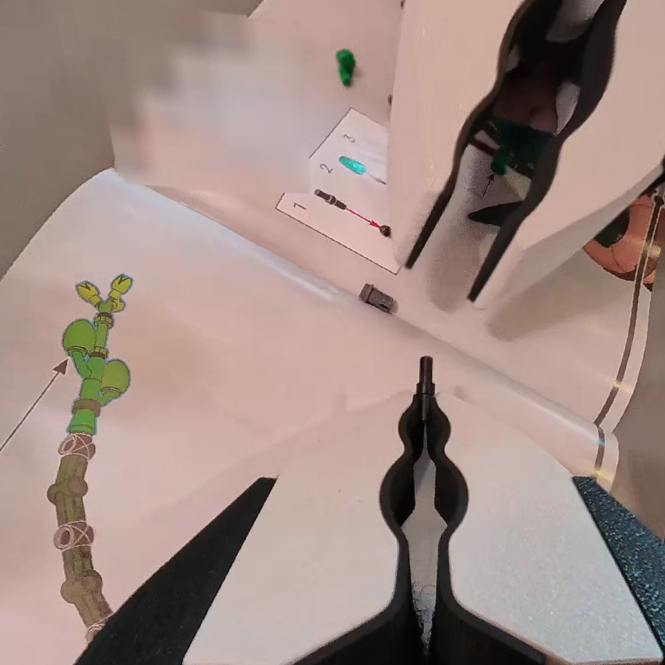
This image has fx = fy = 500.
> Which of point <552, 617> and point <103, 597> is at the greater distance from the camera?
point <103, 597>
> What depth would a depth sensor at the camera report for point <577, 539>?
roughly 0.071 m
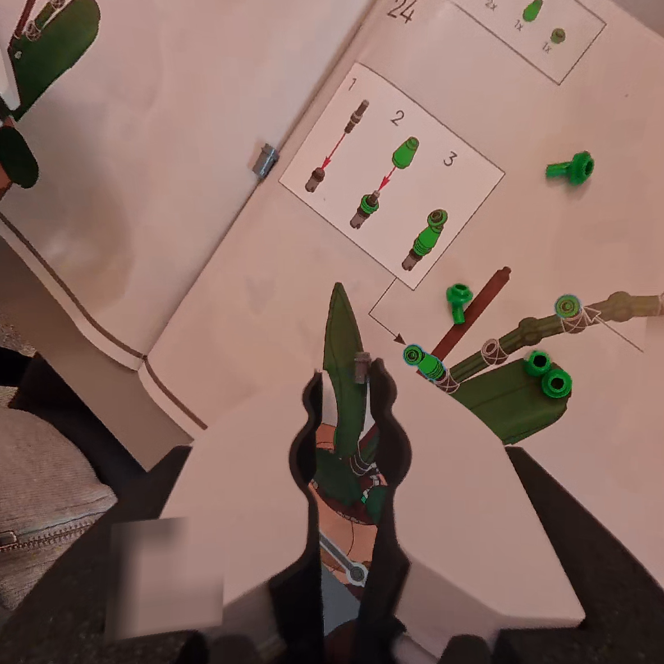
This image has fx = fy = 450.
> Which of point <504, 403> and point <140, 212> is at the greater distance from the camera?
point <140, 212>
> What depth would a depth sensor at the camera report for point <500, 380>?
roughly 0.133 m
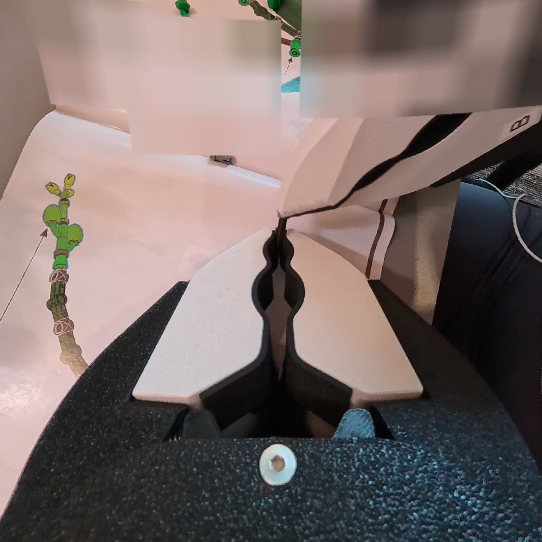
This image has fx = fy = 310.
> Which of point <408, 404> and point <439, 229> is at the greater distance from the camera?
point <439, 229>
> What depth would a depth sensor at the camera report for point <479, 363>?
roughly 0.245 m
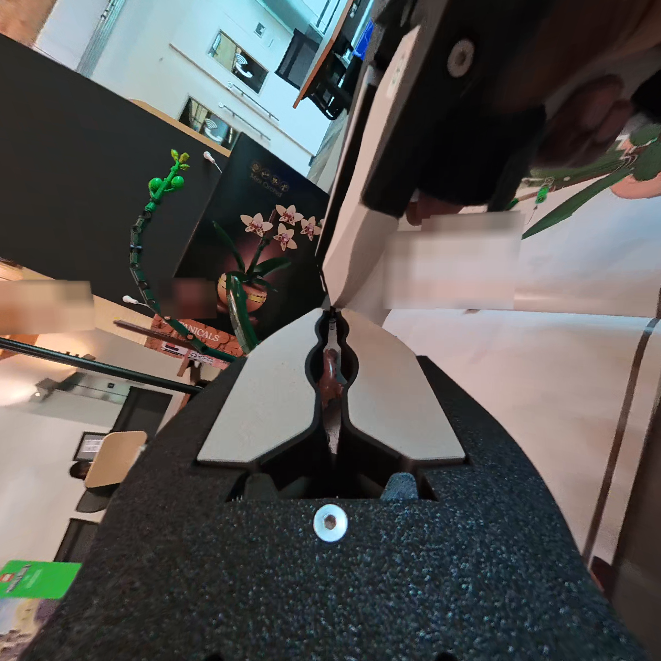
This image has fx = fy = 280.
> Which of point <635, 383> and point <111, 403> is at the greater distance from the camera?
point <111, 403>
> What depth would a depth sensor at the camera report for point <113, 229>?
roughly 0.419 m
